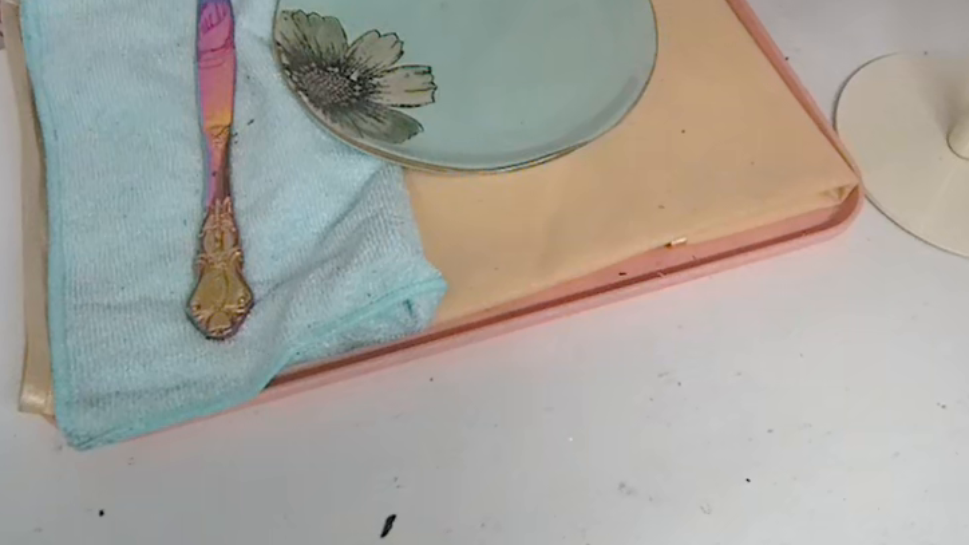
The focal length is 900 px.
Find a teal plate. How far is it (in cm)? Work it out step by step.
Pixel: (466, 26)
Opposite edges: (275, 35), (655, 35)
Size in the image = 655 - 275 = 380 px
True size ≈ 19.5 cm
Distance = focal length · true size / size in the image = 900 · 19.5 / 380 = 46.2 cm
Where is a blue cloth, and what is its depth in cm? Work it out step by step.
Pixel: (349, 288)
Opposite edges: (46, 206), (369, 154)
Size in the image = √((369 - 46)² + (206 - 154)²) = 327 px
True size ≈ 14.0 cm
Distance = focal length · true size / size in the image = 900 · 14.0 / 327 = 38.5 cm
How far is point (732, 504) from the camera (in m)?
0.36
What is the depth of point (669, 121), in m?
0.47
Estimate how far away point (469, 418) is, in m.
0.37
